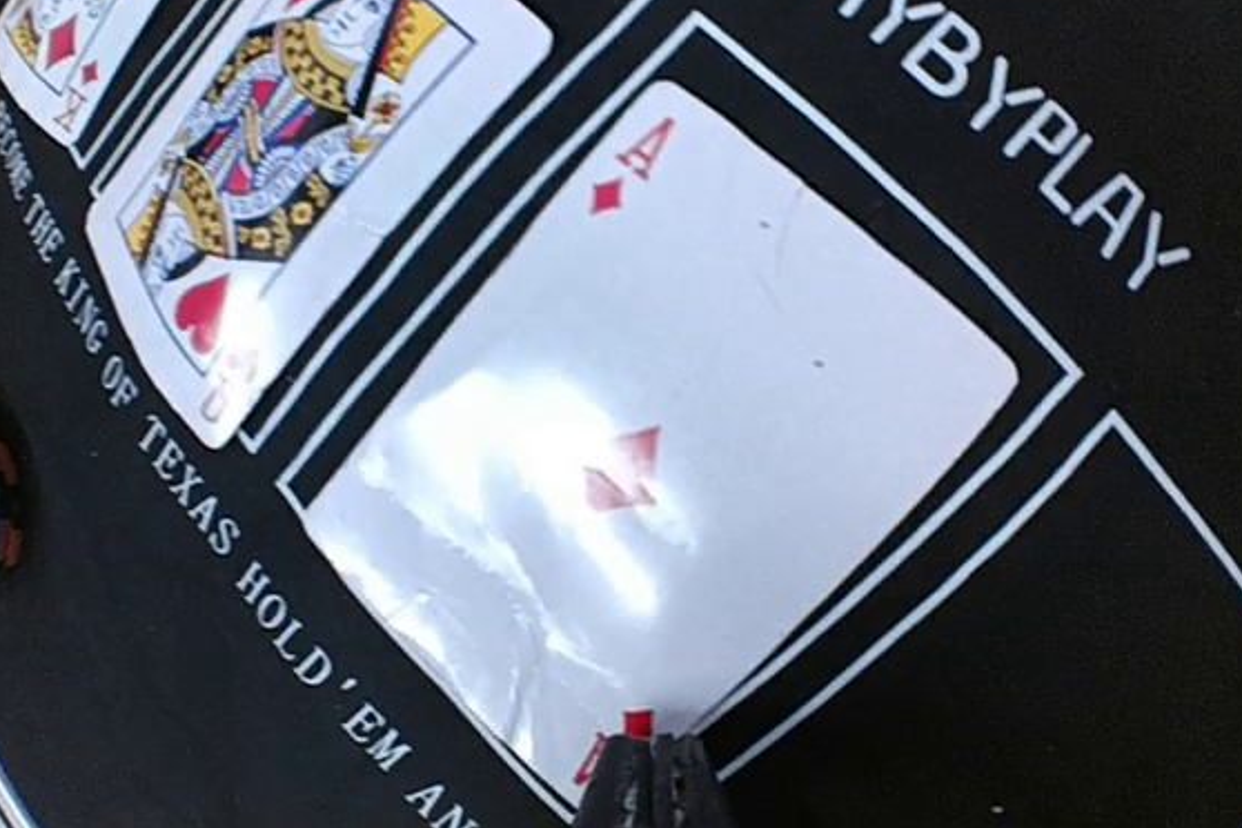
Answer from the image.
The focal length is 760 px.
The card at <700, 395> has a width of 0.061 meters.
Along the camera's viewing axis, the card at <700, 395> is 0.095 meters out.
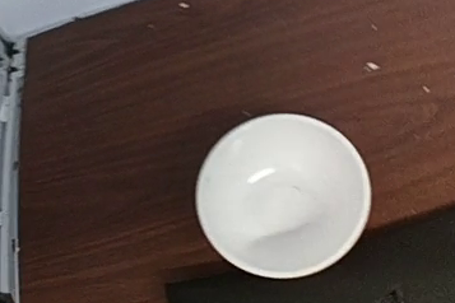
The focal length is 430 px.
The white bowl has a width of 0.117 meters.
Along the camera's viewing axis, the white bowl is 0.322 meters out.
